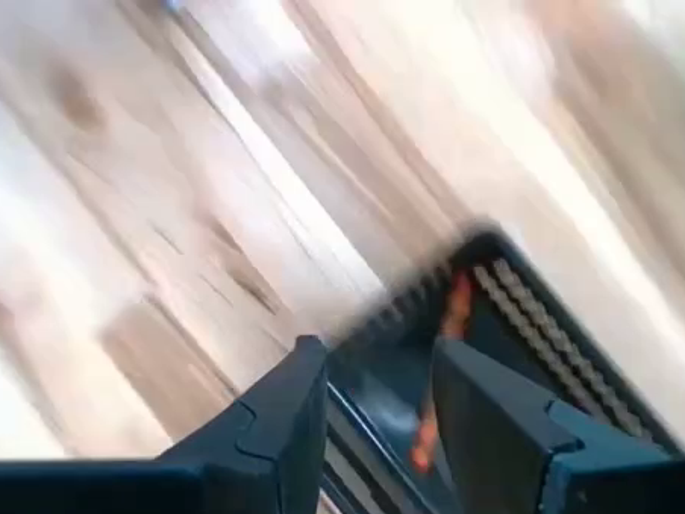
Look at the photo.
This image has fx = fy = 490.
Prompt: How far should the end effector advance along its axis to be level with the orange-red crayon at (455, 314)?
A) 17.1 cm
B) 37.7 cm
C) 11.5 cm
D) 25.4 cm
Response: C

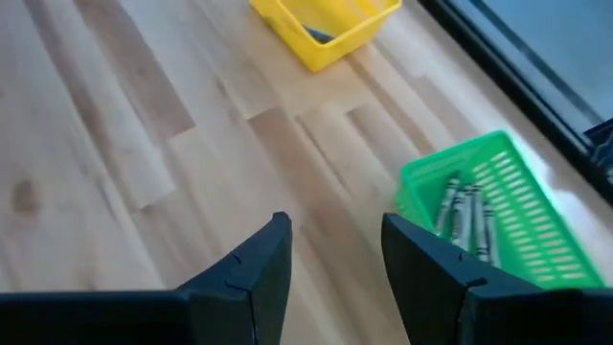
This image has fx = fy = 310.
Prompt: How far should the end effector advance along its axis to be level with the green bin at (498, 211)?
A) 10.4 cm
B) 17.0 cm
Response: B

